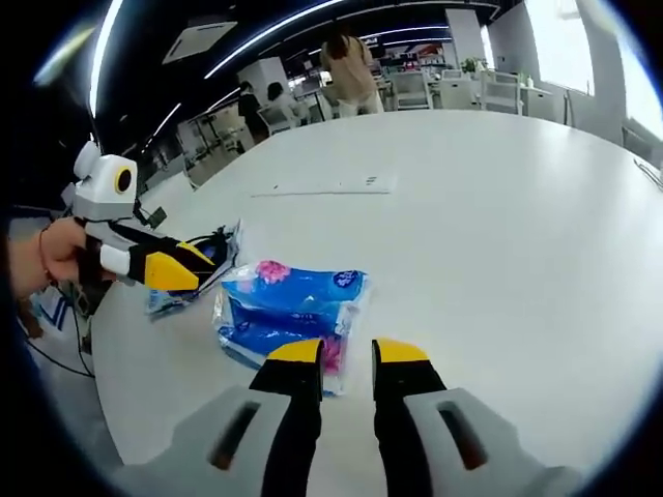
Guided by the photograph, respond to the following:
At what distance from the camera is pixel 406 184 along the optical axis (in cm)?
29.7

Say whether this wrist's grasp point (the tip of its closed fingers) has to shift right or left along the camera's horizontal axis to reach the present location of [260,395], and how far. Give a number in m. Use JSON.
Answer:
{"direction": "left", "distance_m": 0.037}

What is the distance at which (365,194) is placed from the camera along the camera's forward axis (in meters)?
0.307

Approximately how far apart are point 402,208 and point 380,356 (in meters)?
0.204

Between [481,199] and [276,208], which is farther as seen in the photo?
[276,208]

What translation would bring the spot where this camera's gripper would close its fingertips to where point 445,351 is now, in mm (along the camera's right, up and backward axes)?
(61, -22, 0)

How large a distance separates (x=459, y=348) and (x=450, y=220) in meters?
0.144

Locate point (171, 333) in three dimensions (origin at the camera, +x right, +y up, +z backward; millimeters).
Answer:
(-224, -121, -200)

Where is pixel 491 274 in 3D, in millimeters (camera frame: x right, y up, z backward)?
(130, -29, -159)

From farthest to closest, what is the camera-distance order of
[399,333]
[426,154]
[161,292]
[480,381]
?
1. [426,154]
2. [161,292]
3. [399,333]
4. [480,381]

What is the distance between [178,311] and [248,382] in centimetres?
17.0

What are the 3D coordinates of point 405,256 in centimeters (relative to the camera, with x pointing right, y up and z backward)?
(6.0, -1.4, -20.4)

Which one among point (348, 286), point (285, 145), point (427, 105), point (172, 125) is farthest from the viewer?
point (172, 125)

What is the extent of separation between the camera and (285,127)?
255.1cm

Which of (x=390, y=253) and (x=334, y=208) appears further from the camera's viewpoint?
(x=334, y=208)

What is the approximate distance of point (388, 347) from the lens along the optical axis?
0.093 m

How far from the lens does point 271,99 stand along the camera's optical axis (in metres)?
2.319

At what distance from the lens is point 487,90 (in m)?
1.569

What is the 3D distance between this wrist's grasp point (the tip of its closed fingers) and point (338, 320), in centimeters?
1.6

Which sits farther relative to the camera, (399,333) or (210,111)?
(210,111)

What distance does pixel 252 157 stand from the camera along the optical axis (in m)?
0.729

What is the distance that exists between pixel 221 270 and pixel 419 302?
9.19 inches

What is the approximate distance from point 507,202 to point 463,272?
0.133 metres

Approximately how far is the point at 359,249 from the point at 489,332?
5.91 inches

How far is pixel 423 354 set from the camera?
80 millimetres

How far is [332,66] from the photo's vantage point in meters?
1.569

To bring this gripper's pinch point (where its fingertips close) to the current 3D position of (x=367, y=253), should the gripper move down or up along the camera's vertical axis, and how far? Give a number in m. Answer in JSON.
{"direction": "up", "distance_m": 0.044}
